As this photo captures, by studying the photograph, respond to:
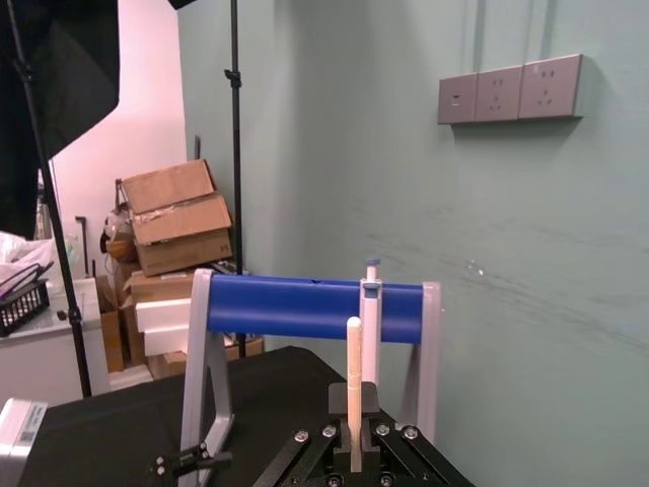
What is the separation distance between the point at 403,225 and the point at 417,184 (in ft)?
0.357

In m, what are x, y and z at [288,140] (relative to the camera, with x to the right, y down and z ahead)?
(-0.140, -0.382, 1.394)

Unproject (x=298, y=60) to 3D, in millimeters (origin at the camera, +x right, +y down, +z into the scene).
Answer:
(-96, -613, 1284)

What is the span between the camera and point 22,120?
0.959 metres

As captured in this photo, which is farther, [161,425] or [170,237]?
[170,237]

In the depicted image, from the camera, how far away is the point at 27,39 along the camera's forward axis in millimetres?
931

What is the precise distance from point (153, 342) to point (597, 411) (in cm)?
152.0

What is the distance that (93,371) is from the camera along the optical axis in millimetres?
1152

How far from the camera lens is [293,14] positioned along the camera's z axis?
4.193 feet

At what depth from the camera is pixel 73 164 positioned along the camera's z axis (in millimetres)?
2204

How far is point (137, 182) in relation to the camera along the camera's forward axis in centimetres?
164.2

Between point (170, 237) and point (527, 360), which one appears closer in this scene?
point (527, 360)

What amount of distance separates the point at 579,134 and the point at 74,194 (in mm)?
2443

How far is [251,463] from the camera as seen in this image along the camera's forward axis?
0.551 metres

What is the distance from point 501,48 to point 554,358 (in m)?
0.559

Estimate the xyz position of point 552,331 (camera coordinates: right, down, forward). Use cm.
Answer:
(39.0, 14.2, 69.1)

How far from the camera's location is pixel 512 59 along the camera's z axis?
0.694 metres

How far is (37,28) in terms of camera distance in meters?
0.940

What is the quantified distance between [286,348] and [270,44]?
111.6 cm

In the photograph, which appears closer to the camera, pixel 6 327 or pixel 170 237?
pixel 6 327

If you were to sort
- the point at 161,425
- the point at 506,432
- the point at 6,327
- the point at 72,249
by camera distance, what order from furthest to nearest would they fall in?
the point at 72,249
the point at 6,327
the point at 506,432
the point at 161,425

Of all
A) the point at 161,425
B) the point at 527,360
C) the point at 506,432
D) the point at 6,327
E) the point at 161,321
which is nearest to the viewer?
the point at 161,425

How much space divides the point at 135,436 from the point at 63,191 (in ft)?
6.865
